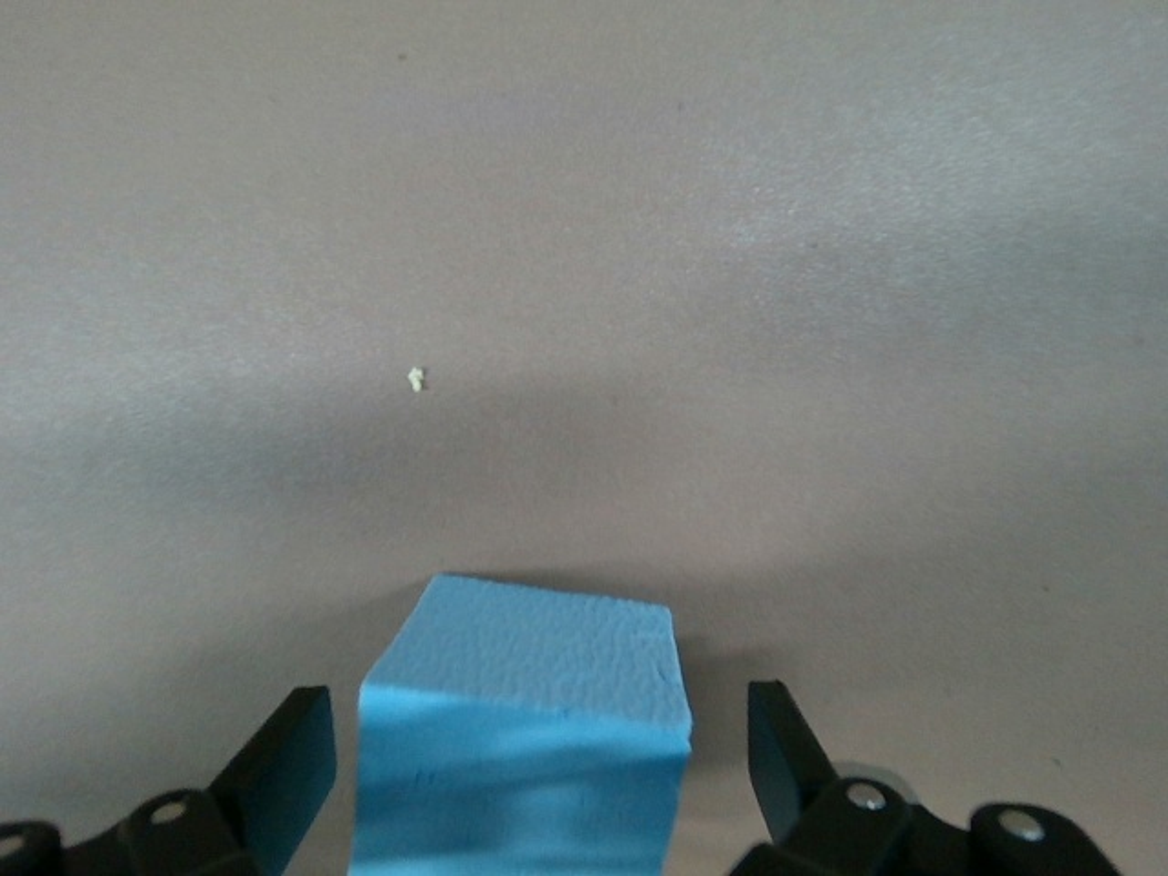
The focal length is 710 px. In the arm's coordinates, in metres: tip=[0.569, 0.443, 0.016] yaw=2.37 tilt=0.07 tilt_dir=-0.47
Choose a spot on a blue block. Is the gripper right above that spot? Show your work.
Blue block: pixel (526, 730)
Spot straight below the gripper: (541, 698)
Gap right in the picture ≈ 0.002 m
Gap up in the picture ≈ 0.016 m (as if seen from straight overhead; perspective puts the point's pixel below the landing spot)
Picture right, in the arm's axes = (cos(yaw), sin(yaw)) = (cos(2.37), sin(2.37)) = (-0.717, 0.697)
Picture up, in the arm's axes = (-sin(yaw), cos(yaw)) = (-0.697, -0.717)
Move = gap right × picture right + gap up × picture up = 0.002 × (-0.717, 0.697) + 0.016 × (-0.697, -0.717) = (-0.013, -0.010) m
Target = tip + move = (0.569, 0.443) + (-0.013, -0.010) = (0.556, 0.433) m
Distance to move = √((-0.013)² + (-0.010)²) = 0.016 m
Lined up (within 0.02 m)? 0.016 < 0.02, so yes
